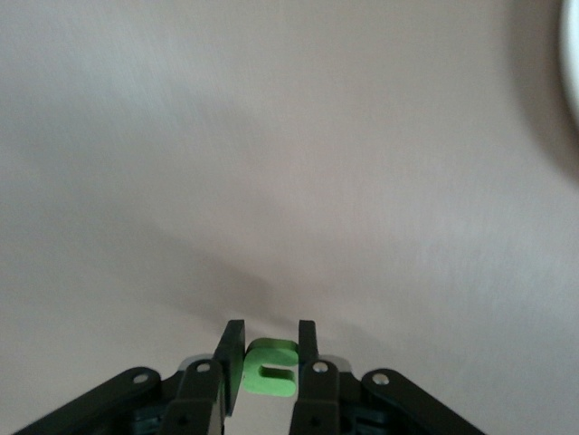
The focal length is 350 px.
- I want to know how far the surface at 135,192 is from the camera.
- 18.5 cm
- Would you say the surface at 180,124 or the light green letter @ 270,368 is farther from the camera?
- the surface at 180,124
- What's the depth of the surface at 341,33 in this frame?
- 17.2 cm
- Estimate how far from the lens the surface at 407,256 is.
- 18.2 cm
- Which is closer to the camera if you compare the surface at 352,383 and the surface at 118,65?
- the surface at 352,383
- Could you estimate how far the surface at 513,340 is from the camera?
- 18.5 cm
